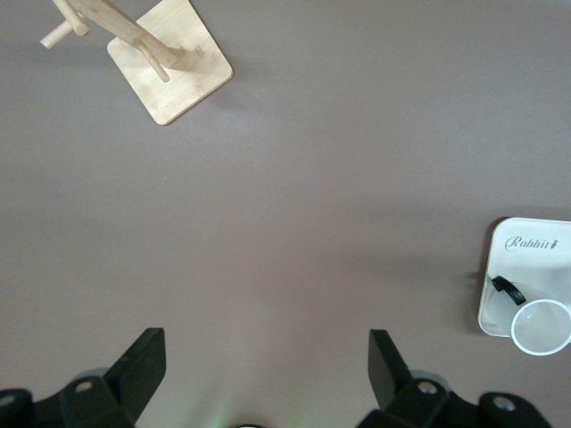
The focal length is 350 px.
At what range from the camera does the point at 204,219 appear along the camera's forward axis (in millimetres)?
633

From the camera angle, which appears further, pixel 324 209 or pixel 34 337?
pixel 34 337

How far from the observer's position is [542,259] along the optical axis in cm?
61.0

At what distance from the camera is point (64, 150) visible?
0.626 meters

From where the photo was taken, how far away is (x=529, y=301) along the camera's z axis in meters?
0.545

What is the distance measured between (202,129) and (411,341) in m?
0.549

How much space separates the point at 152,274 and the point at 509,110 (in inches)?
27.47

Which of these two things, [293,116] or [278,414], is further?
[278,414]

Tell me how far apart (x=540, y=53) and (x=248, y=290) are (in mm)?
636

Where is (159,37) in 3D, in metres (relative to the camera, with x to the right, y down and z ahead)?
(-0.217, -0.304, 0.576)

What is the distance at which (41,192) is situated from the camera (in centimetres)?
64.1

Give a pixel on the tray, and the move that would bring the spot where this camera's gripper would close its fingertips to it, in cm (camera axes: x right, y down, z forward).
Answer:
(527, 259), offset (43.7, 1.1, 44.7)

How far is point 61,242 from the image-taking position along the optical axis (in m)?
0.656

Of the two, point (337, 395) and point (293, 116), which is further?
point (337, 395)

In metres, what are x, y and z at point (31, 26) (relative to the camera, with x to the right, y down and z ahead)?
(-0.441, -0.329, 0.592)

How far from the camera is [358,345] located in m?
0.659

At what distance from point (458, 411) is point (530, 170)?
2.048 feet

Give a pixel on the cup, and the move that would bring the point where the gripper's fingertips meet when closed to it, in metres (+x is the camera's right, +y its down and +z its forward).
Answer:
(541, 326), offset (0.458, 0.131, 0.442)

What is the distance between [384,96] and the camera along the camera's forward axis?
580mm
